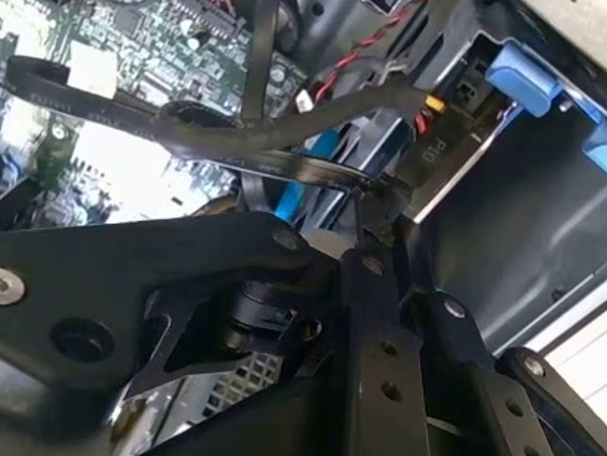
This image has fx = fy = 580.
For the black plug @ (457, 106) versus the surface at (278, 349), closer to the camera is the surface at (278, 349).
From the viewpoint, the surface at (68, 61) is farther than the surface at (393, 84) by approximately 6 in.
The surface at (540, 139) has a depth from the camera of 9 in.
The depth at the surface at (466, 19) is 6 in.
Measured from the camera, the surface at (271, 446) is 3 in away.
